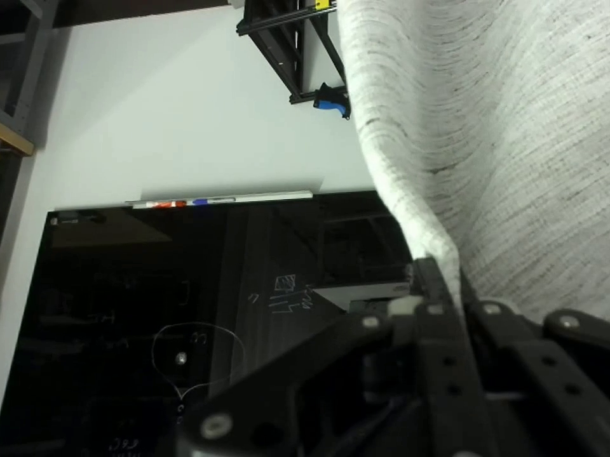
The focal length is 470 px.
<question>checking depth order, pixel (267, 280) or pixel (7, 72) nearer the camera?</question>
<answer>pixel (267, 280)</answer>
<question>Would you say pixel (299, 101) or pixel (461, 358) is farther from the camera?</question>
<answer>pixel (299, 101)</answer>
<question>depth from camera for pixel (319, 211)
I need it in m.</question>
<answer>about 1.43 metres</answer>
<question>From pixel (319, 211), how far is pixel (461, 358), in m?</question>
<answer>about 1.34 metres</answer>
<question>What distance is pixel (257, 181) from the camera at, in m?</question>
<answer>about 1.55 metres</answer>
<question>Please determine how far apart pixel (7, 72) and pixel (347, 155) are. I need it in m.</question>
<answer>about 1.43 metres</answer>
